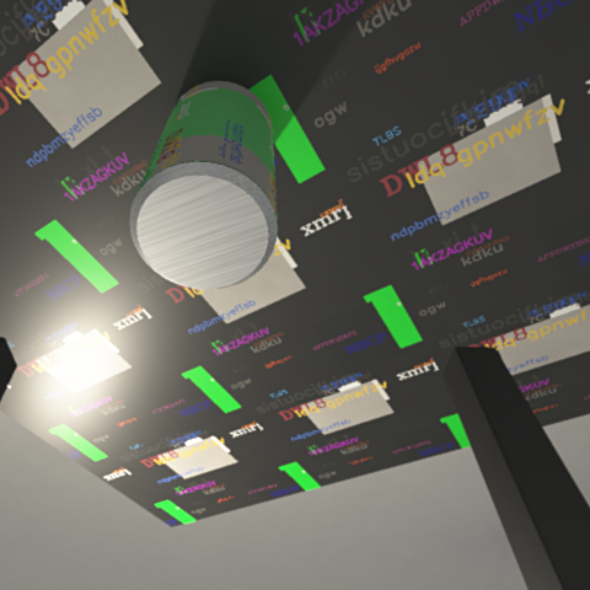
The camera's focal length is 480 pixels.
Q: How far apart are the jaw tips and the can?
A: Looks like 3.8 inches.
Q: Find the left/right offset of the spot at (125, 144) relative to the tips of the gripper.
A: My estimate is 2.9 inches left.
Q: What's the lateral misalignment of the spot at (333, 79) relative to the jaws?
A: That's 2.2 inches right.
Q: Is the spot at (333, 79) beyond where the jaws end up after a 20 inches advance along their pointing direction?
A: No
